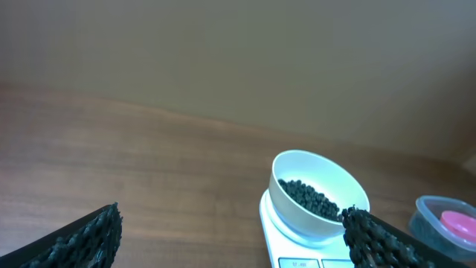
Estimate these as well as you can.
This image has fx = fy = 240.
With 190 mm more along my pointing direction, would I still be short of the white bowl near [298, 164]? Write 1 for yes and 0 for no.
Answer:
1
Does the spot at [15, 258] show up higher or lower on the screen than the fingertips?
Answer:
The spot at [15, 258] is lower in the 2D image.
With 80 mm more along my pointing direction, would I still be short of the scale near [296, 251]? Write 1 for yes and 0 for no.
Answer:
1
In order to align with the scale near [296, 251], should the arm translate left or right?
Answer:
From what I can see, right.
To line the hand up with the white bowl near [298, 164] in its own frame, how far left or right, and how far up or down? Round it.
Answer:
Move the gripper 5 in to the right and 7 in down.
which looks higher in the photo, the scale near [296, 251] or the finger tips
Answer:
The finger tips are higher in the photo.
